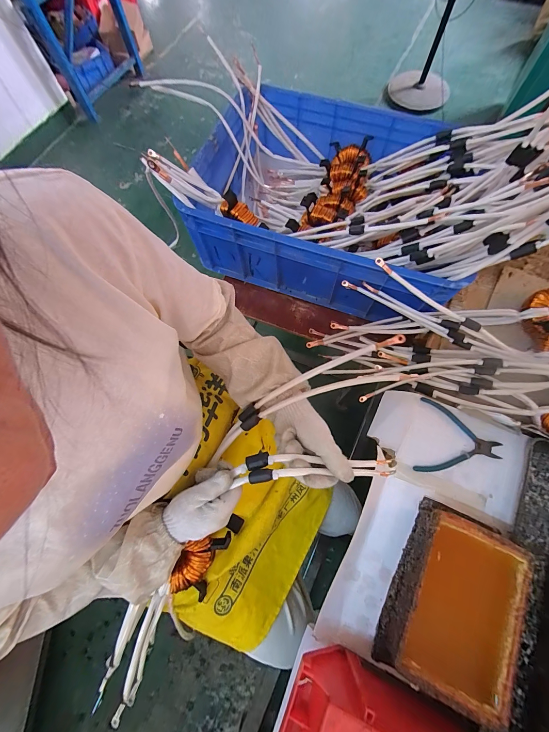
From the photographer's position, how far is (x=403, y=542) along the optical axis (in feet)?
1.482

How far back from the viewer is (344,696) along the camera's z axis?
1.072 feet

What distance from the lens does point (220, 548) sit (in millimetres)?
449

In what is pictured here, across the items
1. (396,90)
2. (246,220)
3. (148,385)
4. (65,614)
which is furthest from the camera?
(396,90)

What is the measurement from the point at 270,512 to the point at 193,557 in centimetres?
13.4

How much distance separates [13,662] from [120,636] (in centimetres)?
114.7

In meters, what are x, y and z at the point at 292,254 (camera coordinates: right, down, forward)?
(0.038, -0.228, 0.592)

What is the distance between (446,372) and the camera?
53.1 centimetres

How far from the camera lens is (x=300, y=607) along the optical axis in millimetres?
526

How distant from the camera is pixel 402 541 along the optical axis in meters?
0.453

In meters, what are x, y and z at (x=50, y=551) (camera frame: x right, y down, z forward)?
(-0.176, 0.145, 0.227)

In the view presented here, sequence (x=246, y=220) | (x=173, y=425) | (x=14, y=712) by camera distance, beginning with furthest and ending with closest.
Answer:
(x=14, y=712)
(x=246, y=220)
(x=173, y=425)

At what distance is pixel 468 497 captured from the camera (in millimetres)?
469

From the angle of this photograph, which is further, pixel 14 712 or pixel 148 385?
pixel 14 712

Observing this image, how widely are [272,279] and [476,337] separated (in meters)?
0.451

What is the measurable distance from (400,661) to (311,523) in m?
0.225

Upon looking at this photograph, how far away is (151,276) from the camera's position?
0.810 feet

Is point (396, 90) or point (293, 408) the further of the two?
point (396, 90)

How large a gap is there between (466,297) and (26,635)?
86.5 cm

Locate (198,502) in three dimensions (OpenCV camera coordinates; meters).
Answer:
(-0.096, 0.173, 0.364)

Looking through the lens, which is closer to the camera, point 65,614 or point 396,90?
point 65,614

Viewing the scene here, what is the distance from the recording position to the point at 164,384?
26.7cm

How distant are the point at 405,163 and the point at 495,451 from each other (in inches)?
25.28
